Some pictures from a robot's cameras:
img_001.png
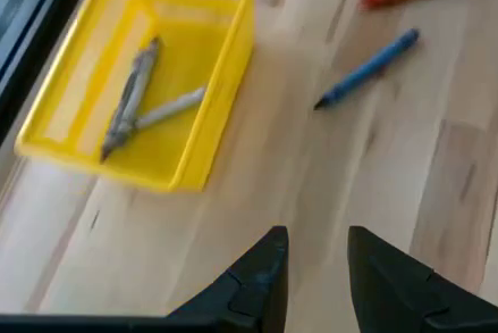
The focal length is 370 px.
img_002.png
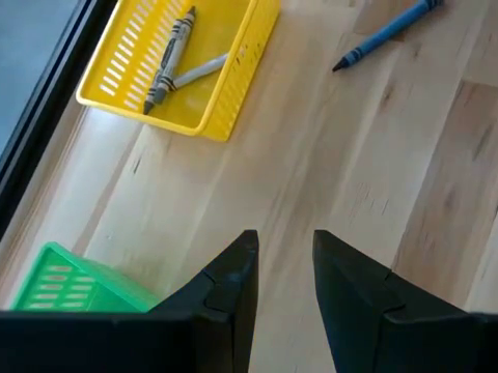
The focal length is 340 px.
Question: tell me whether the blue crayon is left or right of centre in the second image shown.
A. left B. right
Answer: B. right

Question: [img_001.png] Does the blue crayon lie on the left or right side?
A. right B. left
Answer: A. right

